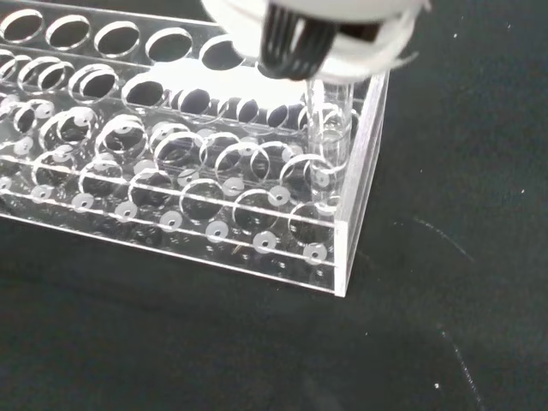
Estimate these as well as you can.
camera to the test tube distance pls -> 19.0 cm.
What is the distance between the camera and the spot at (510, 138)? -> 26.0 cm.
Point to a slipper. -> There isn't a slipper in this view.
